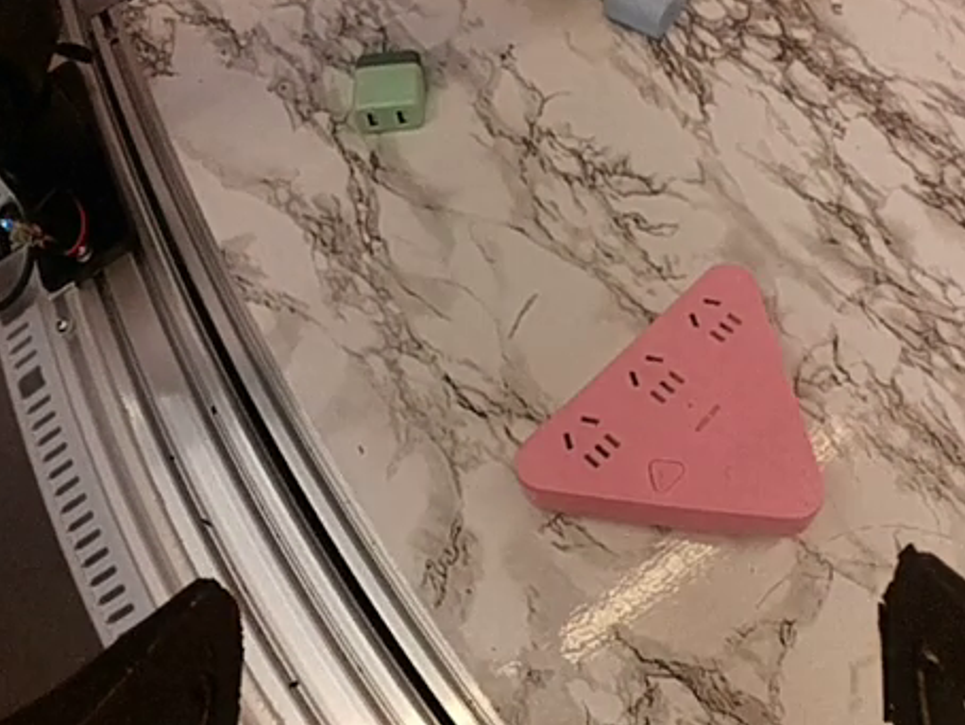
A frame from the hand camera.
<question>If the pink power strip is tapped gently on its left side as the camera sees it, so it shifts a bit, are the cube located at (387, 79) and the pink power strip further apart or closer together afterwards?</question>
<answer>further apart</answer>
<question>When swapping the cube located at (387, 79) and the pink power strip, which object travels toward the right of the frame: the pink power strip or the cube located at (387, 79)?</question>
<answer>the cube</answer>
<question>When handing tools across in bottom-to-top image order, which of the pink power strip or the cube located at (387, 79) passes over last?</question>
<answer>the cube</answer>
<question>Looking from the bottom of the picture upward, is the pink power strip seen later than the cube located at (387, 79)?</question>
<answer>no</answer>
